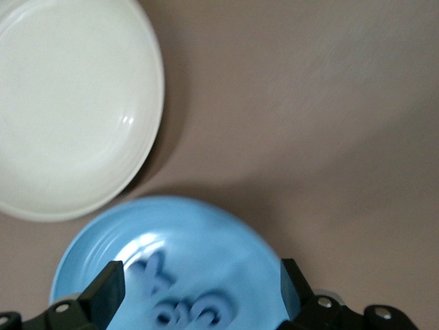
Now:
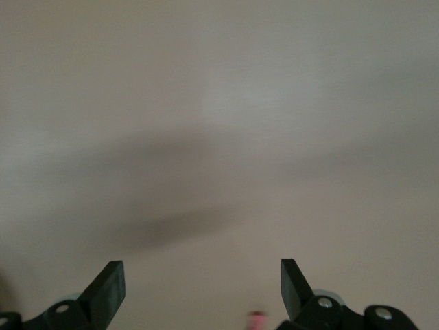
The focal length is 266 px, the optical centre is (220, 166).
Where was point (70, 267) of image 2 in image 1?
[339, 151]
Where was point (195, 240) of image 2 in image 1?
out of view
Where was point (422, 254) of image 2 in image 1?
out of view
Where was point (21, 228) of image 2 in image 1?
[249, 114]
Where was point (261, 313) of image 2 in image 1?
out of view
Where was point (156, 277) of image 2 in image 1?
out of view
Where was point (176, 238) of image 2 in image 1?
out of view
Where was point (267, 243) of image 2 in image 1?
out of view
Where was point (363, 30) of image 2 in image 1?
out of view
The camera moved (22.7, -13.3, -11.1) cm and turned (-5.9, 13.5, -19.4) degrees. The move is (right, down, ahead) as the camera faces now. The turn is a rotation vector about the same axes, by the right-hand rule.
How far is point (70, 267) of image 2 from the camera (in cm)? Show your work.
Match in image 1: (339, 151)
Lens distortion: small
Without the rotation = (339, 151) rotated by (5.9, -13.5, 19.4) degrees = (274, 153)
Shift in x = 274 - 70 = 204 px
Pixels from centre = 274 - 220 = 54 px
Depth = (focal length · move right - pixels from centre · move ahead) / shift = (266 · 22.7 - 54 · (-11.1)) / 204 = (6038.2 - (-599.4)) / 204 = 6637.6 / 204 = 32.5 cm
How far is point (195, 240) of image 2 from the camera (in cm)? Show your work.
Match in image 1: out of view, so can't triangulate
Depth ≈ 32.4 cm
